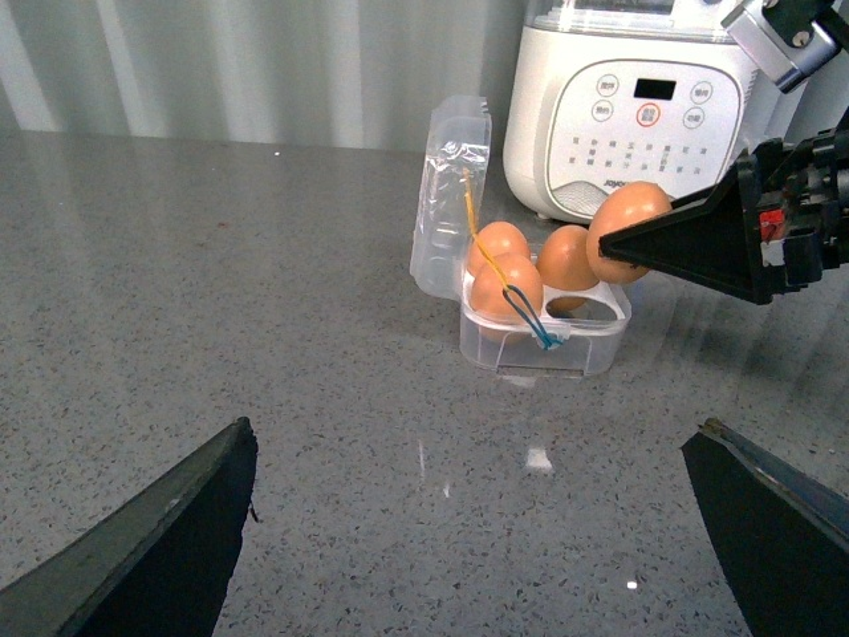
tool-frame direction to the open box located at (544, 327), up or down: down
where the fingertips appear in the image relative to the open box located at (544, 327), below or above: below
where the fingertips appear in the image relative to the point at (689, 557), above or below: above
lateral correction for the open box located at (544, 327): right
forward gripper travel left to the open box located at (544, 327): 18 centimeters
